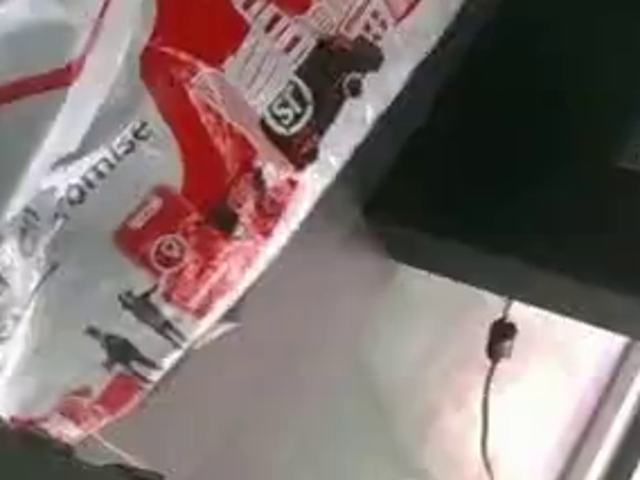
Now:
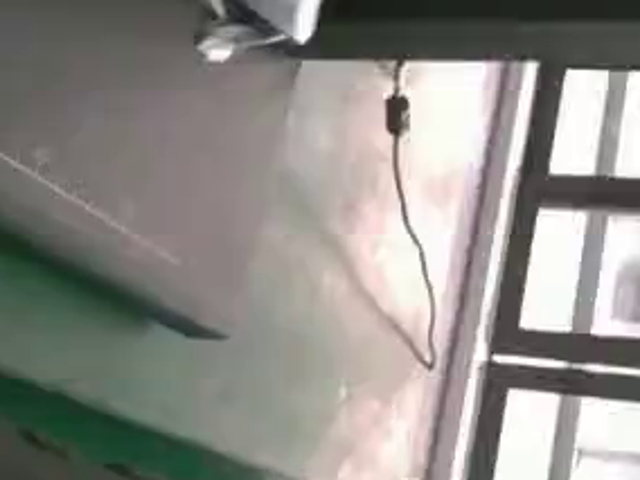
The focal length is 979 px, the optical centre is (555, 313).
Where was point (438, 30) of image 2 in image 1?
[556, 282]
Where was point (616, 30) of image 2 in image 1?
out of view
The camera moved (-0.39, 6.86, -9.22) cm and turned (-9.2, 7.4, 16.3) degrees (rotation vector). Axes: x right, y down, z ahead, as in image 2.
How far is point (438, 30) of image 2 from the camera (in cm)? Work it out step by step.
Same point in image 1: (556, 282)
Lens distortion: small
Corrected for the turn = (556, 282) rotated by (9.2, -7.4, -16.3) degrees = (397, 143)
Shift in y = 143 − 30 = 113 px
Pixels from centre = 143 − 313 = -170 px
Depth = (focal length × move down − pixels from centre × move ahead) / shift = (979 × 6.86 − (-170) × (-9.22)) / 113 = (6715.94 − 1567.4) / 113 = 5148.54 / 113 = 45.6 cm
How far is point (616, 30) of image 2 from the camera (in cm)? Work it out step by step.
Same point in image 1: out of view, so can't triangulate
Depth ≈ 43.4 cm
